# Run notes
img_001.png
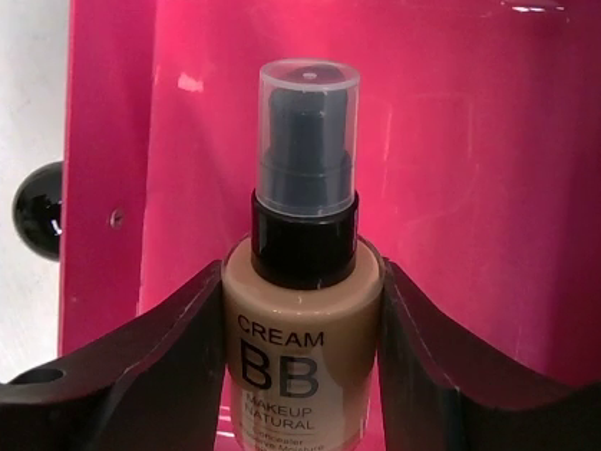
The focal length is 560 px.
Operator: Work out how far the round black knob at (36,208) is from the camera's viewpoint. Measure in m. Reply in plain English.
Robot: Around 0.165 meters.
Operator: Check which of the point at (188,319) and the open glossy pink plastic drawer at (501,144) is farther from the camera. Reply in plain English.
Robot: The open glossy pink plastic drawer at (501,144).
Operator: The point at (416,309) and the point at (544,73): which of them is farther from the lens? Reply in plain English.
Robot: I think the point at (544,73).
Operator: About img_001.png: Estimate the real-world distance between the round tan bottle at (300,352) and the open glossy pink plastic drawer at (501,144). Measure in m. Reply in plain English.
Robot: Around 0.089 meters, point to point.
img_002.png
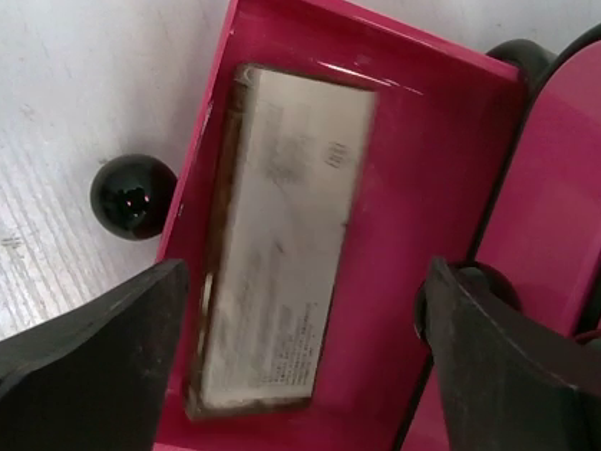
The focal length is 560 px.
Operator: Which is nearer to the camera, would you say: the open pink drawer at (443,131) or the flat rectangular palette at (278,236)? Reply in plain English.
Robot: Looks like the flat rectangular palette.
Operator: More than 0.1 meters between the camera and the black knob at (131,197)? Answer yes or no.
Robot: yes
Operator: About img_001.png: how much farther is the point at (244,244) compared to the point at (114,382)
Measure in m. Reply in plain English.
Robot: Looks like 0.058 meters.
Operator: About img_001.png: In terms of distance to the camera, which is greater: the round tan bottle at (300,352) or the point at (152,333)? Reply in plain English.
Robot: the round tan bottle at (300,352)
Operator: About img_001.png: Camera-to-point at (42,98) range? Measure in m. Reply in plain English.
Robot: 0.272 meters from the camera.
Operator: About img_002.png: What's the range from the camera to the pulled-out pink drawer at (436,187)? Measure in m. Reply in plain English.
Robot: Roughly 0.240 meters from the viewpoint.
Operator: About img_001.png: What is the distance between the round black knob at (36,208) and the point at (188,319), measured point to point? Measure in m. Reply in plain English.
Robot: Looks like 0.089 meters.
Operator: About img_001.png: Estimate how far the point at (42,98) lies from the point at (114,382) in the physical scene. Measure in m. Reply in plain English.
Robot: They're about 0.239 meters apart.
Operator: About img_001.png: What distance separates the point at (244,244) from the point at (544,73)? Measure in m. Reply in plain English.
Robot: Roughly 0.097 meters in a straight line.
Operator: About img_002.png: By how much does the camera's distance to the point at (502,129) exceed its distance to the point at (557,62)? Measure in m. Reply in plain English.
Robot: It's 0.054 meters farther away.
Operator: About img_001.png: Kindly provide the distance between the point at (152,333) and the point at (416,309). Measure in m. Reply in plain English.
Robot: Roughly 0.047 meters in a straight line.
